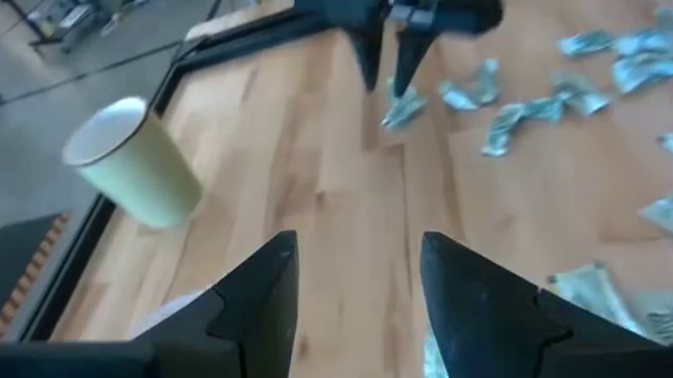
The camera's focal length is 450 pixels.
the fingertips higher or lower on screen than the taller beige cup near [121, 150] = Lower
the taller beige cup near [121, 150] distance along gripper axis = 0.295 m
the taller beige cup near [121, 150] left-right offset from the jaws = Left: 0.194 m
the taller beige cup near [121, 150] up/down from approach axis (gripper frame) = Down: 0.065 m
